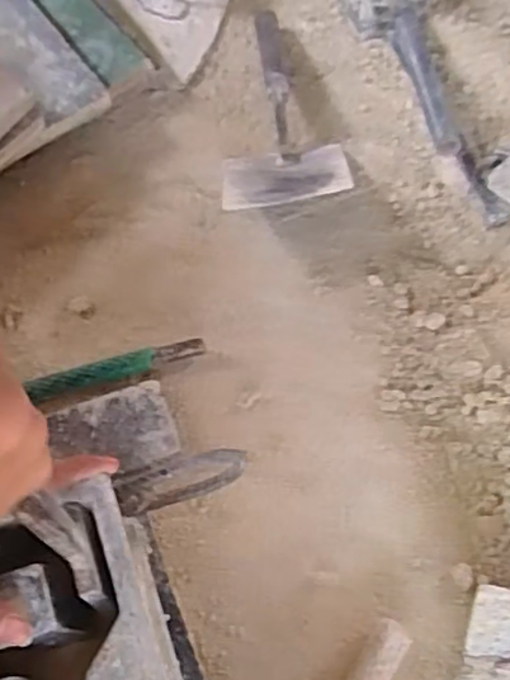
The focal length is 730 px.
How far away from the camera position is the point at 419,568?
52.3cm

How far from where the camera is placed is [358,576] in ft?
1.704

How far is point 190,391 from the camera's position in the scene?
0.598m

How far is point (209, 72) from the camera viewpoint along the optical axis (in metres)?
0.787

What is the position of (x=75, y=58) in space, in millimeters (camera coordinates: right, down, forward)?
(-165, -246, 724)

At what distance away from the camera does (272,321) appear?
637mm

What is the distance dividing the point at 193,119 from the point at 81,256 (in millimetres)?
182

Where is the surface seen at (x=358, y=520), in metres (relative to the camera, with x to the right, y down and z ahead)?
(0.078, 0.140, 0.542)

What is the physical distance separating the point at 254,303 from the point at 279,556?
8.80 inches

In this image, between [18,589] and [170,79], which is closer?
[18,589]

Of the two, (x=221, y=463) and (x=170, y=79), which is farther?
(x=170, y=79)

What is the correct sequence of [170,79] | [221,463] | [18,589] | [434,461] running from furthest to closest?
[170,79], [434,461], [221,463], [18,589]

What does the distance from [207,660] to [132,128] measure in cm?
50.6

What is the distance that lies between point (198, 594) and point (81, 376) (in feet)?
0.652

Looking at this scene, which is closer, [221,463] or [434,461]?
[221,463]

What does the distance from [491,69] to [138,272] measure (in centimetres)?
38.9

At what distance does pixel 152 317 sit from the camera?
636 mm

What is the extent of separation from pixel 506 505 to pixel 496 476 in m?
0.024

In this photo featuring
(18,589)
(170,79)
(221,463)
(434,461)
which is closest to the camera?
(18,589)

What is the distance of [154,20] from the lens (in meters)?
0.823

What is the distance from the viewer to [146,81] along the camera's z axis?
2.498ft

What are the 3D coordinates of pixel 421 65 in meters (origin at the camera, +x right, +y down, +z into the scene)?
(0.152, -0.241, 0.728)

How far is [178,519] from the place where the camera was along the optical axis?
54.1 cm
